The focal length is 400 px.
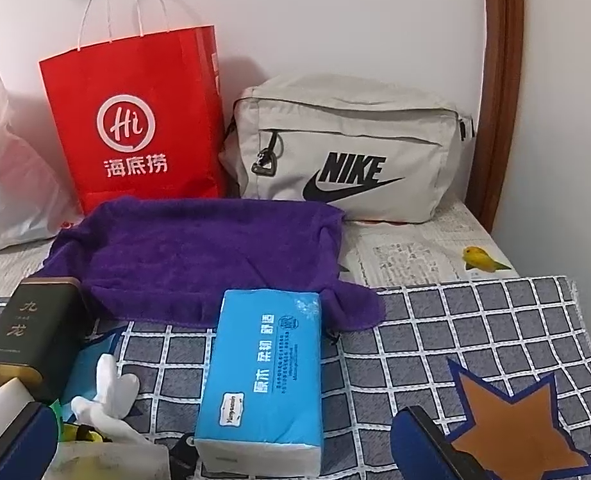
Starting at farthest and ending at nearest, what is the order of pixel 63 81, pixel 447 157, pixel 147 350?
pixel 447 157, pixel 63 81, pixel 147 350

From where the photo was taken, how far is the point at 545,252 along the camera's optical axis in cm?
60.0

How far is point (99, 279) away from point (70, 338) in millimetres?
119

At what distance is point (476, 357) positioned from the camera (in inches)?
14.44

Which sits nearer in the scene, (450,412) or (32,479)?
(32,479)

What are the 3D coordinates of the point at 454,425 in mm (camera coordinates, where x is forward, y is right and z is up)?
(299, 146, -155)

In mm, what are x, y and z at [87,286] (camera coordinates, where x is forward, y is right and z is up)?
(372, -218, -46)

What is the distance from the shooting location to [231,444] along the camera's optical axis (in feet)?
0.76

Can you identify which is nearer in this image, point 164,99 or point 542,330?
point 542,330

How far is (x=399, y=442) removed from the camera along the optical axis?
3.92 inches

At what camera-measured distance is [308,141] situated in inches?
20.86

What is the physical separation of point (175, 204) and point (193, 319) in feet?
0.72

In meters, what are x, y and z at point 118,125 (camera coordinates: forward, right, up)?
(0.490, -0.236, 0.165)

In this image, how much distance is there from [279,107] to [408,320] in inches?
12.79

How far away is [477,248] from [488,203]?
259 millimetres

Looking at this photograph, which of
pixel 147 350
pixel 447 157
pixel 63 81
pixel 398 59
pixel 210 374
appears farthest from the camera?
pixel 398 59

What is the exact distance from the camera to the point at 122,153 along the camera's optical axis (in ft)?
1.69

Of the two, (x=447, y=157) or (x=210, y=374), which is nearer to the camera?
(x=210, y=374)

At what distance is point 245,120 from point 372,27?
0.949ft

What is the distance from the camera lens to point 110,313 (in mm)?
386

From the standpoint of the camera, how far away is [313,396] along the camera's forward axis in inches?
10.39

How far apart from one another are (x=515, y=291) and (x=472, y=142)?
40.2 centimetres

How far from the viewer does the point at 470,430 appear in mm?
294
